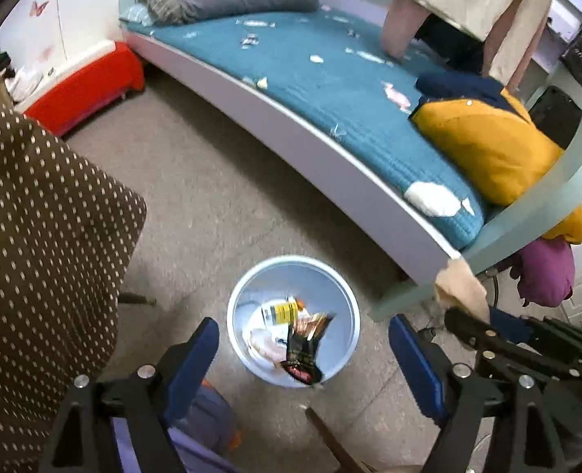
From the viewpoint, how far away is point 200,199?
816 millimetres

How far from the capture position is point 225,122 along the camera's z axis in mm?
1013

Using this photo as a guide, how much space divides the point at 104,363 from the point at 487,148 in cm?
65.9

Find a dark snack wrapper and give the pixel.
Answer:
(305, 347)

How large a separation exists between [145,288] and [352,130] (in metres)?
0.686

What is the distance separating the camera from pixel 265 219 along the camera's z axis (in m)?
0.810

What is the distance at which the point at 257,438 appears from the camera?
50.9 cm

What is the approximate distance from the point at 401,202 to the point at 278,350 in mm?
462

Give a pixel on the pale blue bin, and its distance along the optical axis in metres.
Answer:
(235, 307), 0.429 metres

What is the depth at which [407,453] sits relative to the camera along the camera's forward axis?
50.4 centimetres

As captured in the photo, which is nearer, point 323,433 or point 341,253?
point 323,433

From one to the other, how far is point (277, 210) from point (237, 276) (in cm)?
25.9

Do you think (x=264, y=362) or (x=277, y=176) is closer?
(x=264, y=362)

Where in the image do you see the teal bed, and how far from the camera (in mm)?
(342, 90), 504 mm

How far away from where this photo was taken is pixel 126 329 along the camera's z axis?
589 mm

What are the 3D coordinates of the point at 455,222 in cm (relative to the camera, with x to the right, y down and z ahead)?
(27.3, -2.8, 35.6)

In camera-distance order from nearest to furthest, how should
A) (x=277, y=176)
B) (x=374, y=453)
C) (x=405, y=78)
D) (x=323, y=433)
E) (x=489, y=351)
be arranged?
1. (x=489, y=351)
2. (x=323, y=433)
3. (x=374, y=453)
4. (x=405, y=78)
5. (x=277, y=176)

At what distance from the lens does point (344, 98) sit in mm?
485

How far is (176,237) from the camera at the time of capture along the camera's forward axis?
2.431ft

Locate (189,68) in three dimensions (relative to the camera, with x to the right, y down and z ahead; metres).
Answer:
(-0.335, -0.550, 0.635)
